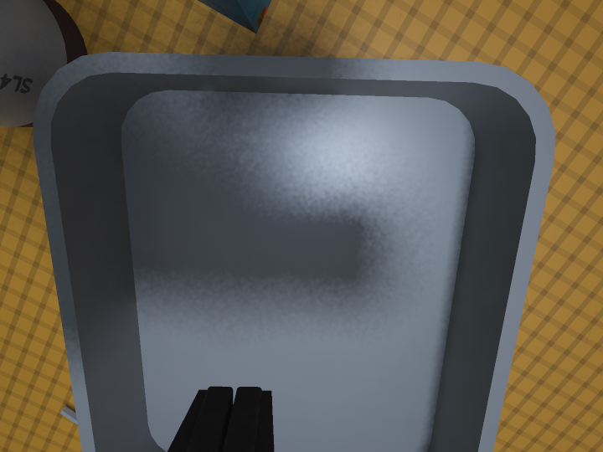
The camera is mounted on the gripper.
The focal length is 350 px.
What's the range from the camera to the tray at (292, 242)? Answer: Close to 17.5 cm.
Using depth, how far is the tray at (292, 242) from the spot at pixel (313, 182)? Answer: It comes to 3.2 cm.
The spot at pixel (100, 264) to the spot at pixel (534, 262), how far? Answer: Around 20.8 cm, point to point.
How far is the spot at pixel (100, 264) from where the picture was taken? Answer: The depth is 15.3 cm.
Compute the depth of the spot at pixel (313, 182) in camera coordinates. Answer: Somewhere near 16.7 cm.
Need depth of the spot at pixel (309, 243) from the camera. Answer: Roughly 17.5 cm from the viewpoint.
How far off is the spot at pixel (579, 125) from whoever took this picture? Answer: Maybe 15.9 cm.
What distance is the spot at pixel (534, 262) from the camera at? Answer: It's roughly 17.6 cm from the lens.
